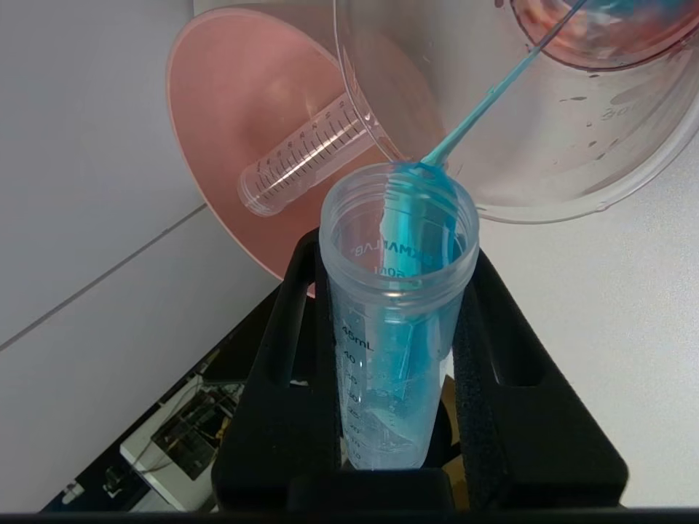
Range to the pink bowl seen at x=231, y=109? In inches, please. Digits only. 10.1
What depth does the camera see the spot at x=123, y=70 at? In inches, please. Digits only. 10.9
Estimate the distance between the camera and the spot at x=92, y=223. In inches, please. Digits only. 13.1
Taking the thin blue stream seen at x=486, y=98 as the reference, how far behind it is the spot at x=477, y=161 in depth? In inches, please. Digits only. 1.5
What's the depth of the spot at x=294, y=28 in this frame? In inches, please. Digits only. 6.2
